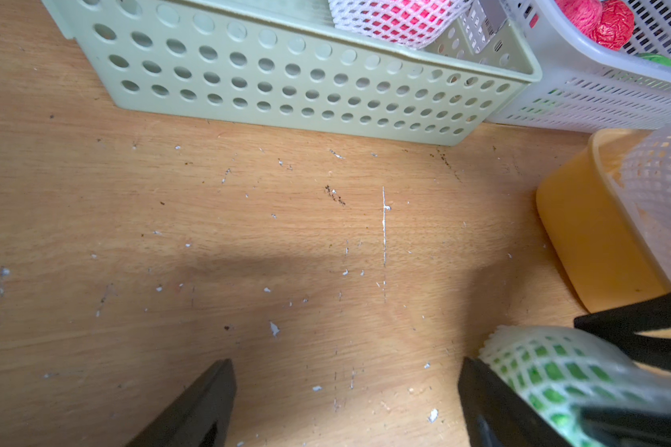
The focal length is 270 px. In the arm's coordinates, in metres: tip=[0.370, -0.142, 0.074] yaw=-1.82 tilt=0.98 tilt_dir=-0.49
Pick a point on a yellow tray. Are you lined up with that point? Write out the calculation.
Yellow tray: at (589, 235)
Spot straight below the gripper: (303, 372)
Offset right in the image: about 0.213 m
Offset up in the image: about 0.087 m
Image right, in the arm's axes = (cos(yaw), sin(yaw)) = (cos(-1.82), sin(-1.82)) = (-0.247, -0.969)
Image up, in the arm's axes = (-sin(yaw), cos(yaw)) = (0.969, -0.247)
Move = offset right * image right + offset up * image up = 0.213 * (-0.247, -0.969) + 0.087 * (0.969, -0.247) = (0.032, -0.228) m
Target = tip + move = (0.370, -0.142) + (0.032, -0.228) = (0.402, -0.370) m
Length of the move = sqrt(0.032^2 + (-0.228)^2) = 0.230 m
Lined up (within 0.02 m)? 0.230 >= 0.02, so no
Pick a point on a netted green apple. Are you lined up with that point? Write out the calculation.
Netted green apple: at (549, 368)
Spot straight below the gripper: (303, 372)
Offset right in the image: about 0.104 m
Offset up in the image: about 0.001 m
Image right, in the arm's axes = (cos(yaw), sin(yaw)) = (cos(-1.82), sin(-1.82)) = (-0.247, -0.969)
Image up, in the arm's axes = (-sin(yaw), cos(yaw)) = (0.969, -0.247)
Move = offset right * image right + offset up * image up = 0.104 * (-0.247, -0.969) + 0.001 * (0.969, -0.247) = (-0.025, -0.101) m
Target = tip + move = (0.370, -0.142) + (-0.025, -0.101) = (0.345, -0.243) m
Length of the move = sqrt((-0.025)^2 + (-0.101)^2) = 0.104 m
Lined up (within 0.02 m)? 0.104 >= 0.02, so no
